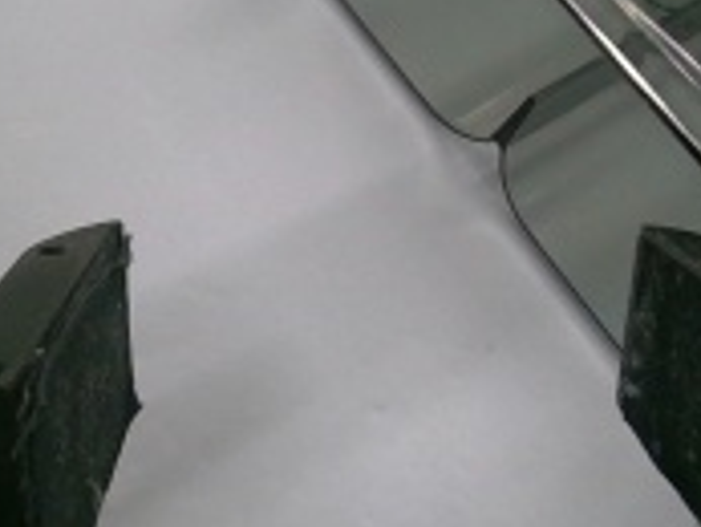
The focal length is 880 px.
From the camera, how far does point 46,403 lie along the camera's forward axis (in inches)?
2.85

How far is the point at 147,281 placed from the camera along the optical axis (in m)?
0.145

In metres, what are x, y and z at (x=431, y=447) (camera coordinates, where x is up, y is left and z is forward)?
(-0.030, -0.013, 0.144)

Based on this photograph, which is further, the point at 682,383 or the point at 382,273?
the point at 382,273

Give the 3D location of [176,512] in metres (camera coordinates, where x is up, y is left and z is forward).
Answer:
(-0.038, 0.027, 0.131)

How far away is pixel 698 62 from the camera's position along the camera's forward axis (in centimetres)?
18.5

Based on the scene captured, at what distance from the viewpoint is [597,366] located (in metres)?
0.156

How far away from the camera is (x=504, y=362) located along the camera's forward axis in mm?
152

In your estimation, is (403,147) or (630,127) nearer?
(630,127)

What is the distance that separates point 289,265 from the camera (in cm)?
15.1

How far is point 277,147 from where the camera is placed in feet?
0.522

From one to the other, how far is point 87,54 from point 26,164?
25mm

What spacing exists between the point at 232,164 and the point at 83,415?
81 millimetres

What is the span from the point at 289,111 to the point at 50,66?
0.044 metres

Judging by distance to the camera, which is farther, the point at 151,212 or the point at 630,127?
the point at 151,212

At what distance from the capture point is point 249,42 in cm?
16.7

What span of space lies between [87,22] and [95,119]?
0.021 m

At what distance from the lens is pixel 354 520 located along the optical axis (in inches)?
5.38

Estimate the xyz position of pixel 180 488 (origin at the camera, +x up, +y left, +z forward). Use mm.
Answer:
(-35, 26, 133)

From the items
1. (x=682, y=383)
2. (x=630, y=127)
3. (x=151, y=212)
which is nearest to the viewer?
(x=682, y=383)

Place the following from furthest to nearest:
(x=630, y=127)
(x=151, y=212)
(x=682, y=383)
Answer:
(x=151, y=212), (x=630, y=127), (x=682, y=383)

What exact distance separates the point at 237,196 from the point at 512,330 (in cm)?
5.3

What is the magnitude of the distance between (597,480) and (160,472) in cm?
7.2
